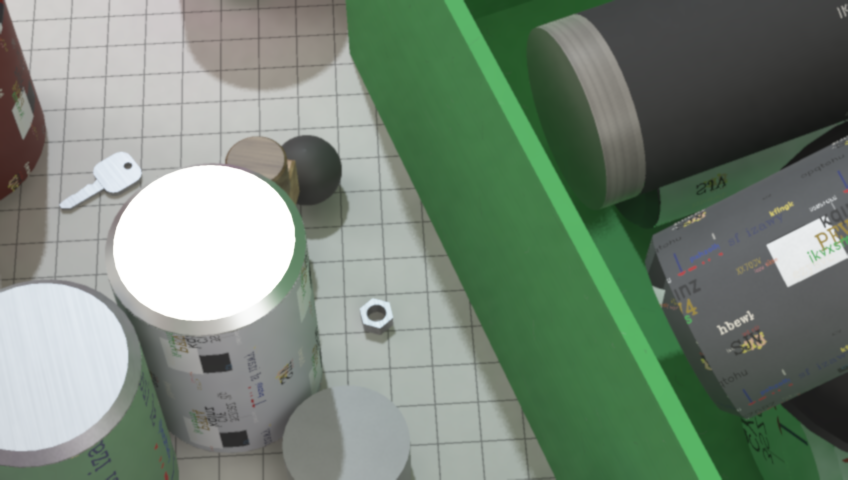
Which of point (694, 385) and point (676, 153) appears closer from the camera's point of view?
point (676, 153)

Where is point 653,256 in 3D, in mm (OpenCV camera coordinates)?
(75, 5, 561)

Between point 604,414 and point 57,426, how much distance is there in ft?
0.617

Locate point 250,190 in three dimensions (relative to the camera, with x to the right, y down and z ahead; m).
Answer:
(-0.065, -0.018, 0.636)

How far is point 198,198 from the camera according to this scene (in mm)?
635

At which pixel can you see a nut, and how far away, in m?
[373,308], 0.731 m

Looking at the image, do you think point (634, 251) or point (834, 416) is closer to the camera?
point (834, 416)

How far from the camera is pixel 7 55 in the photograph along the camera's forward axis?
0.711 metres

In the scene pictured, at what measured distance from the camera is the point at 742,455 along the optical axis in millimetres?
695

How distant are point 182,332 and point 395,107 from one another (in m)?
0.182

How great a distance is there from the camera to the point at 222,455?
70.0cm

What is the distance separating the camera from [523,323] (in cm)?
65.6

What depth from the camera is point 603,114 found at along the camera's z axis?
0.586m

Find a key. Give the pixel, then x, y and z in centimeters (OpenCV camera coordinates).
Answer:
[108, 180], at (-14.2, -2.7, 76.7)

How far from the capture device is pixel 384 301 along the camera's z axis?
28.71 inches

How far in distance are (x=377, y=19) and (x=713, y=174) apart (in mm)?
155

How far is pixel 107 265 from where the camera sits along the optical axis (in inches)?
24.56

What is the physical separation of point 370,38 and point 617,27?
0.178 metres
